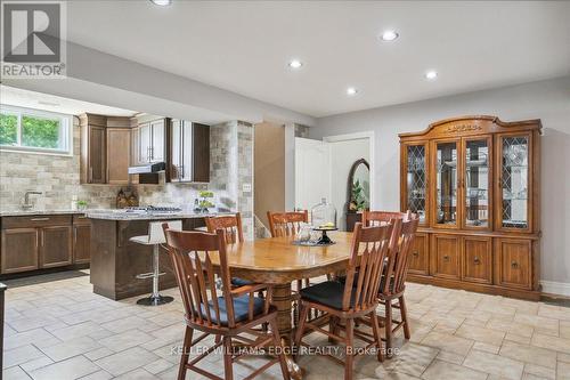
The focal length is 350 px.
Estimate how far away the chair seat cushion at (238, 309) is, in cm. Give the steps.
Endpoints: (201, 311), (263, 308)
Actual span ~ 36.0 cm
Span in pixels = sqrt((263 - 201)**2 + (311 - 308)**2) = 62 px
Depth = focal length * actual span / span in pixels = 350 * 36.0 / 62 = 203.2 cm
